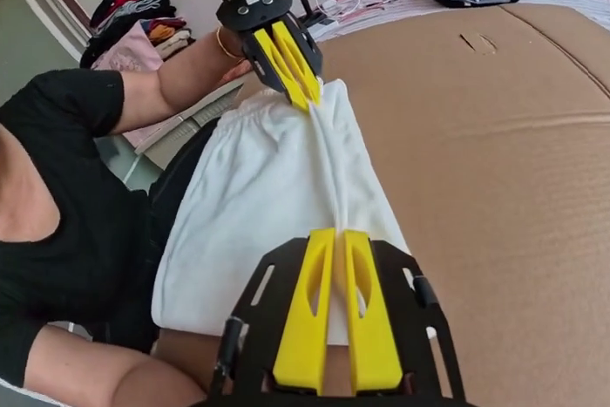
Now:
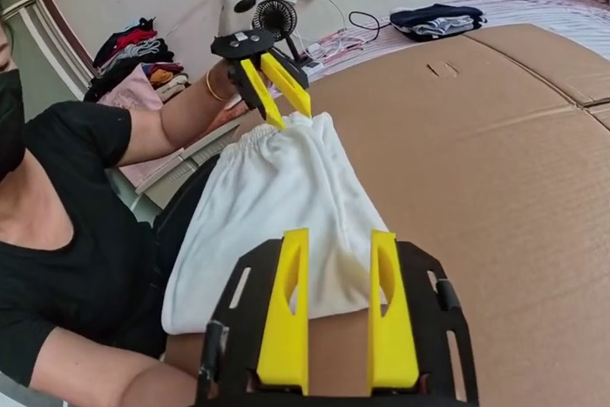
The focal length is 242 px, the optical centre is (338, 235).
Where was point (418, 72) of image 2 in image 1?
[448, 42]
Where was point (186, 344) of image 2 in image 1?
[177, 338]
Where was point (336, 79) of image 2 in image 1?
[353, 40]
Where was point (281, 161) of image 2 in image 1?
[283, 137]
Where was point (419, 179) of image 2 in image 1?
[448, 178]
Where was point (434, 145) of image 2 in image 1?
[468, 135]
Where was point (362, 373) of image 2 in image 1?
hidden
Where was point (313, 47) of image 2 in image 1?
[328, 3]
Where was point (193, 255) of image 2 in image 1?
[183, 245]
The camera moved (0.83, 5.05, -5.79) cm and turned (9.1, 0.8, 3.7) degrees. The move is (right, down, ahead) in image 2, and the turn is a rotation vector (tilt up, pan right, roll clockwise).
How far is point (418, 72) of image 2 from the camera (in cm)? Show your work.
Same point in image 1: (448, 42)
Lens distortion: too large to triangulate
Depth ≈ 55.7 cm
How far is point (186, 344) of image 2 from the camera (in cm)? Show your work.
Same point in image 1: (177, 338)
Lens distortion: too large to triangulate
Depth ≈ 36.8 cm
